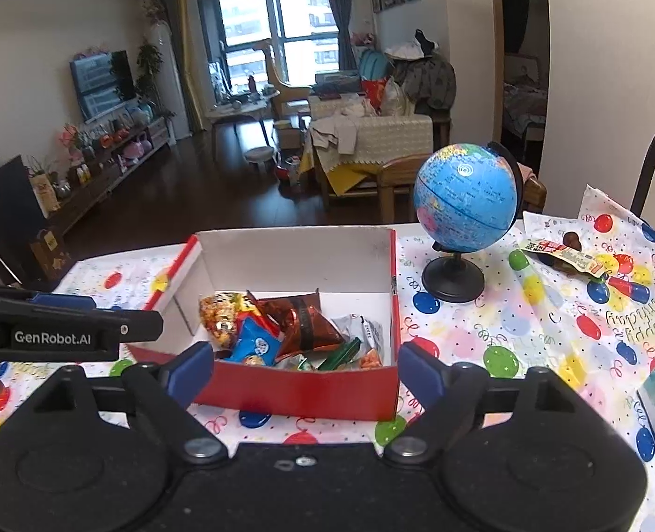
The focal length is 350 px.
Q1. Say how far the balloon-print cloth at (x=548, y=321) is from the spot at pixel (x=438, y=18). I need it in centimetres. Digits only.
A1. 203.4

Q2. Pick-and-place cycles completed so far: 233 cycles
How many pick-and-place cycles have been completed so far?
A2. So far, 233 cycles have been completed.

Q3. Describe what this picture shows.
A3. A black robotic gripper is in front of an open red and white box of wrapped snacks on a balloon-patterned table covering, with a globe beside it and a living room behind.

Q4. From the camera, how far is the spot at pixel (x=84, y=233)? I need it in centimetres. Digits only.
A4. 239.2

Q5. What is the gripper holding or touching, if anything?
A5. The red and white box

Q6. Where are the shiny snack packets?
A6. The shiny snack packets are in the open box on the table.

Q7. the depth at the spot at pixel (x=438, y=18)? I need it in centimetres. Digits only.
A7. 163.7

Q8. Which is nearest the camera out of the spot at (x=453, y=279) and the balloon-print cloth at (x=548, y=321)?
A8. balloon-print cloth

